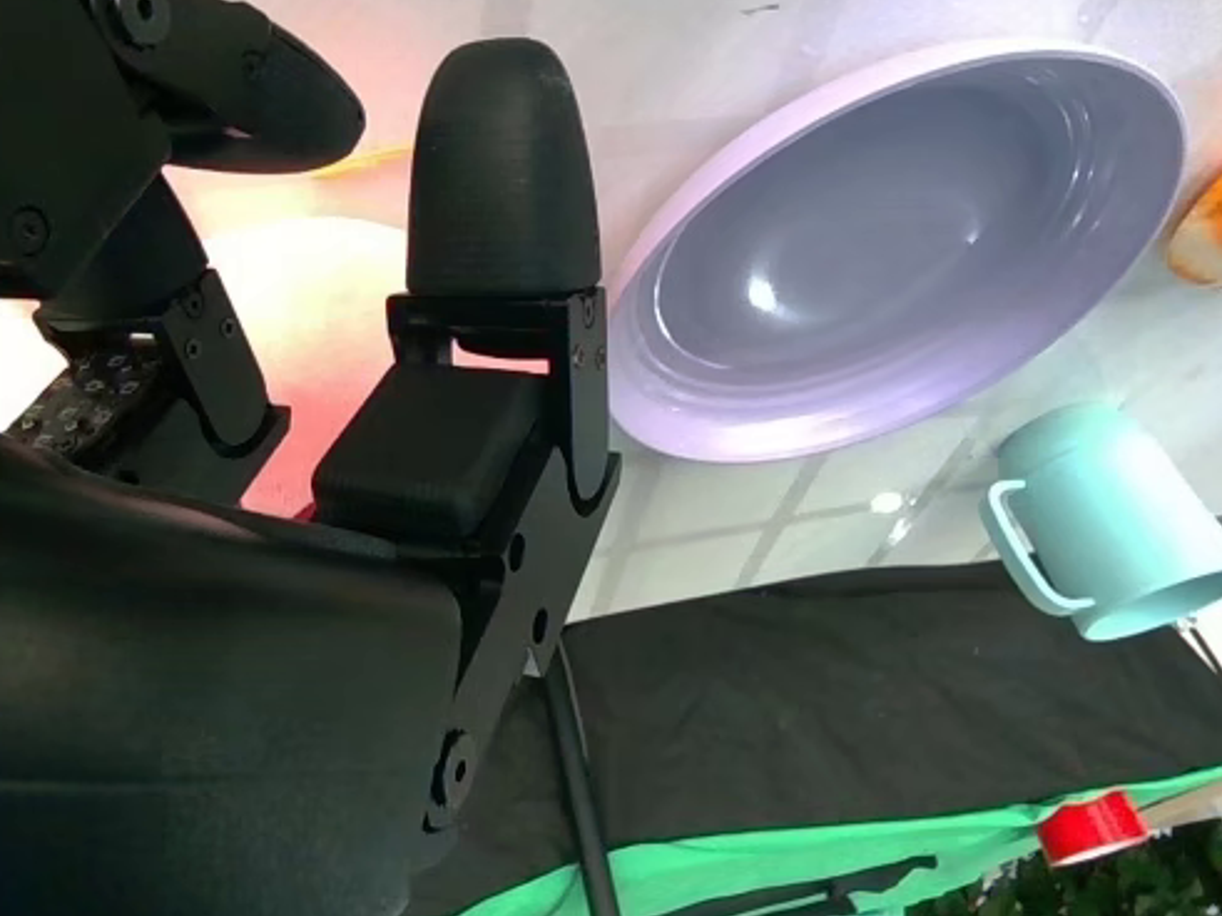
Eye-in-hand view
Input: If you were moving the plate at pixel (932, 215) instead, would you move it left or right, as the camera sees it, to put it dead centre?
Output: Left
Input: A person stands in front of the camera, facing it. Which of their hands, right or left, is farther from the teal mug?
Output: Right
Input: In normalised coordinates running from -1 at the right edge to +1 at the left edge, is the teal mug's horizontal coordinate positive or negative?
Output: Negative
